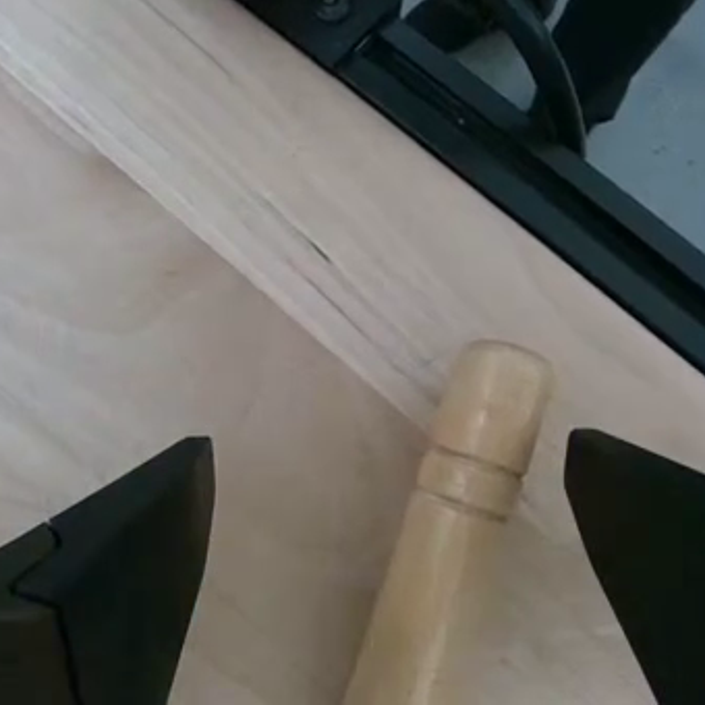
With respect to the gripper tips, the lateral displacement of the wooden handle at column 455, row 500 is 1.2 centimeters to the right.
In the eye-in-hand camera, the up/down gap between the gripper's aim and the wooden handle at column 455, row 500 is 0.9 centimeters down.
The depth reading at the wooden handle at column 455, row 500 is 11.3 centimeters.
